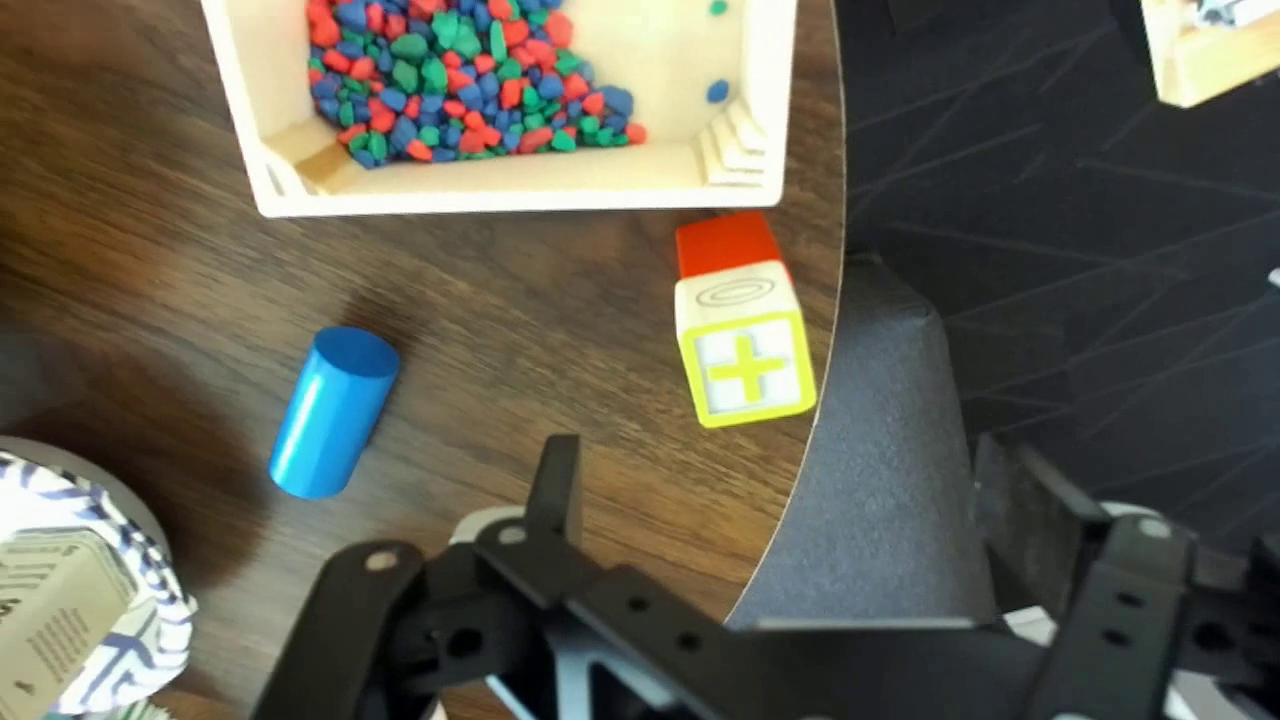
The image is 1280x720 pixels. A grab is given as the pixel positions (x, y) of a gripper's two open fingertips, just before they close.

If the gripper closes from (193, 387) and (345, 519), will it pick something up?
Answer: No

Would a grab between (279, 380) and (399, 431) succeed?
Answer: Yes

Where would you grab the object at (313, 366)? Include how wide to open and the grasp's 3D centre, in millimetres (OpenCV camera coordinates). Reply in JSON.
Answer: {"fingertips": [[274, 375], [407, 430]], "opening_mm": 52, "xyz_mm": [-115, 15, 279]}

